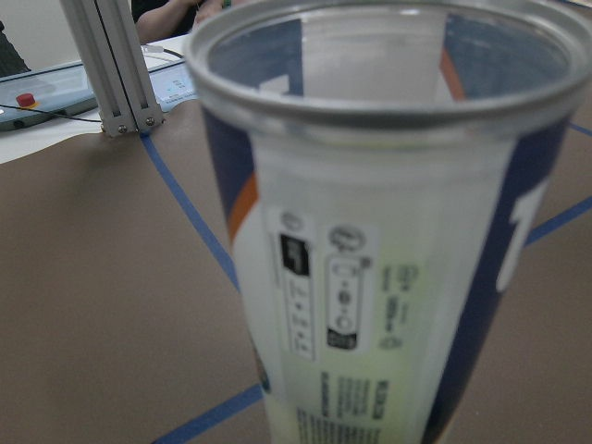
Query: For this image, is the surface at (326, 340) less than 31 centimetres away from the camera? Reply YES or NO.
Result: YES
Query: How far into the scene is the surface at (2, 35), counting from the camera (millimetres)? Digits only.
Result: 1189
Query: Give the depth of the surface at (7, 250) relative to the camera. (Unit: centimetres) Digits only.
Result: 36.9
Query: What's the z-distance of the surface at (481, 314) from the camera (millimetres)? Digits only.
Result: 110
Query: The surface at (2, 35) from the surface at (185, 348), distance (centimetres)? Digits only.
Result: 132.3
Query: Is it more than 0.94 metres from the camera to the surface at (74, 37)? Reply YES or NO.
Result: NO
